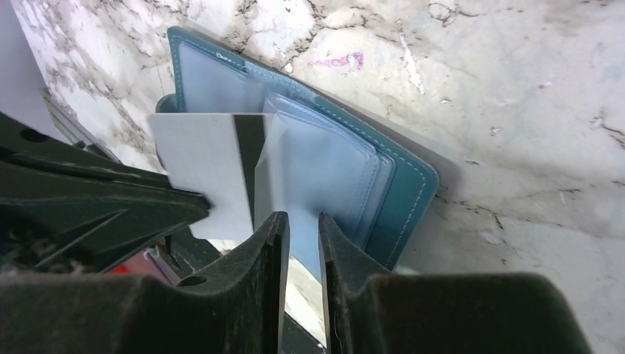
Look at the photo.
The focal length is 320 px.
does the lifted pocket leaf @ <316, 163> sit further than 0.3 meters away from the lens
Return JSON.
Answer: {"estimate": false}
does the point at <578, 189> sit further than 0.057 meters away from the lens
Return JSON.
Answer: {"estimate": true}
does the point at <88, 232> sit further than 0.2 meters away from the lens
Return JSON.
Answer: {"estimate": false}
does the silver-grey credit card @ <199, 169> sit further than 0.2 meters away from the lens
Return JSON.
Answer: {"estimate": false}
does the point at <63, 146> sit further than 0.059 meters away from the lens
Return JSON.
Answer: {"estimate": true}
